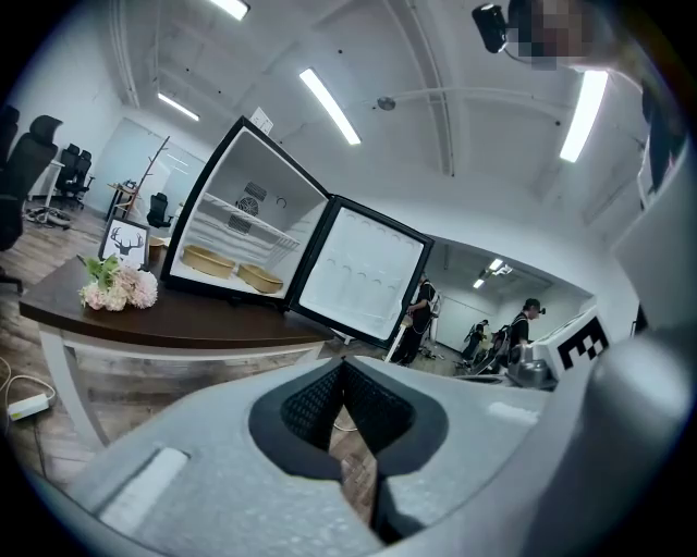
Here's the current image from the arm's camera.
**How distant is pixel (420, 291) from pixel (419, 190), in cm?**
Around 179.9 centimeters, point to point.

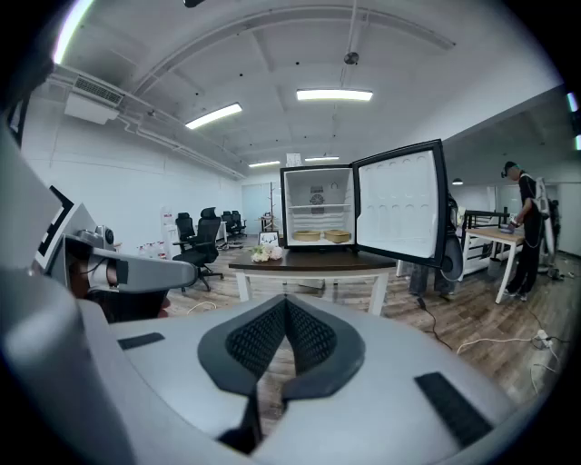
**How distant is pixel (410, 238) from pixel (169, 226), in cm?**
Around 420.6 centimeters, point to point.

